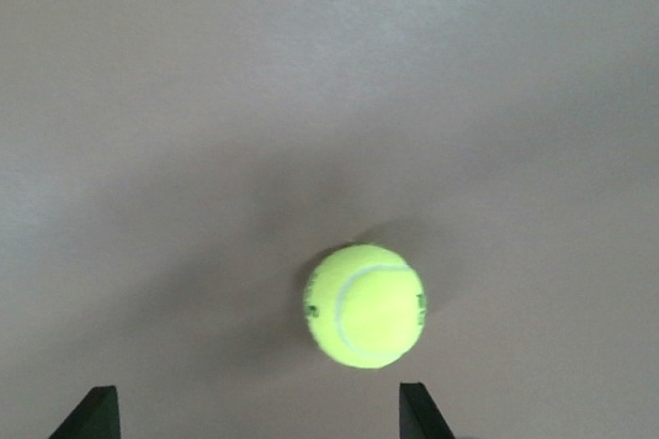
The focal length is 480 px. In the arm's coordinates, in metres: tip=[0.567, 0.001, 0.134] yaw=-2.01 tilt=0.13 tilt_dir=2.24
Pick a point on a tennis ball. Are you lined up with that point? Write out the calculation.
Tennis ball: pixel (363, 291)
Where the gripper would land: (284, 261)
Offset right in the image ≈ 0.044 m
Offset up in the image ≈ 0.001 m
Image right, in the arm's axes = (cos(yaw), sin(yaw)) = (cos(-2.01), sin(-2.01)) = (-0.425, -0.905)
Image up, in the arm's axes = (-sin(yaw), cos(yaw)) = (0.905, -0.425)
Move = offset right × image right + offset up × image up = 0.044 × (-0.425, -0.905) + 0.001 × (0.905, -0.425) = (-0.018, -0.040) m
Target = tip + move = (0.567, 0.001) + (-0.018, -0.040) = (0.549, -0.039) m
Length of the move = √((-0.018)² + (-0.040)²) = 0.044 m
Lined up (within 0.02 m)? 0.044 ≥ 0.02, so no
